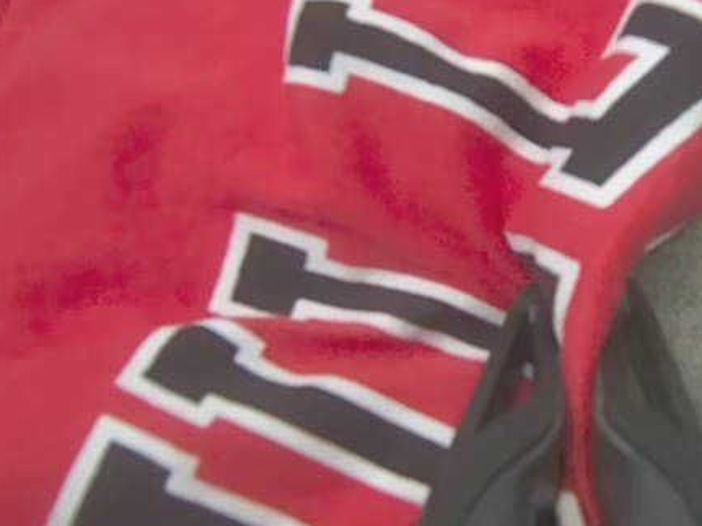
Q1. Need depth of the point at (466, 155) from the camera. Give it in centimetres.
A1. roughly 9.3 centimetres

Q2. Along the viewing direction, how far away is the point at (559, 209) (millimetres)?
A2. roughly 85 millimetres

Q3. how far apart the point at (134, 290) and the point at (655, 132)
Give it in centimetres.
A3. roughly 6.8 centimetres

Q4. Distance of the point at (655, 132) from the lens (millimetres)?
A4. roughly 82 millimetres

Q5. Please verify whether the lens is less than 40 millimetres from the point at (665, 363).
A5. no

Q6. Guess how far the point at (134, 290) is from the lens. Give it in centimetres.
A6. roughly 11.2 centimetres

